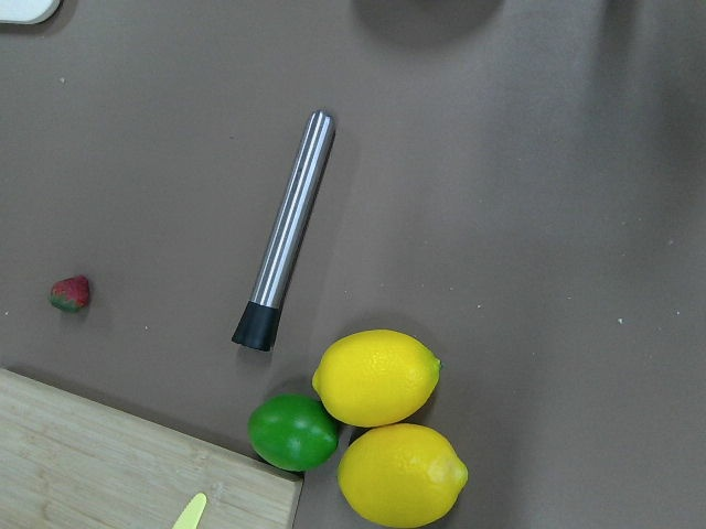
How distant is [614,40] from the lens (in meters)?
0.39

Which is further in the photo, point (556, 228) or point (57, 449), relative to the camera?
point (57, 449)

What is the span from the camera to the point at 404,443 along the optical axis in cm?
33.7

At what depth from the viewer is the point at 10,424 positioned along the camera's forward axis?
1.542 ft

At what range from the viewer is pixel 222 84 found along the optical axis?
0.48 m

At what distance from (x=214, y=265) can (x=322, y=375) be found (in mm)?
161

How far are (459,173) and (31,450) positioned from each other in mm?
450

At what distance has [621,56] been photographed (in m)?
0.39

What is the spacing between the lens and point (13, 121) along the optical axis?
1.806ft

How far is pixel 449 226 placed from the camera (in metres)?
0.41

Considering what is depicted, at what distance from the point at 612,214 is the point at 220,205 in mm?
325

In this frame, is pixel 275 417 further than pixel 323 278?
No

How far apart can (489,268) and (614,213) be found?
98 mm

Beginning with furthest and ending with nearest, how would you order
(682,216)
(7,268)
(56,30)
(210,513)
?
(56,30)
(7,268)
(210,513)
(682,216)

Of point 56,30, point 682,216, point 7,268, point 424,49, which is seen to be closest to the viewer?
point 682,216

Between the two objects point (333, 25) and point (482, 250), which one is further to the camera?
point (333, 25)

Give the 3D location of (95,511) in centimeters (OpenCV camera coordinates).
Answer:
(-22.0, 21.2, 43.2)

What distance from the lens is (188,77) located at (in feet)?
1.63

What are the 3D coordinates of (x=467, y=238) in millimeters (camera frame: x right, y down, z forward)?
(89, -19, 400)

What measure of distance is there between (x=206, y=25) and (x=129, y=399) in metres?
0.36

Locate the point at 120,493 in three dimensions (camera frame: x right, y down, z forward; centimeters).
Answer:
(-19.6, 19.4, 42.8)

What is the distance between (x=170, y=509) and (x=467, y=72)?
433mm

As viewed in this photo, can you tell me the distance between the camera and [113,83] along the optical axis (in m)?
0.52
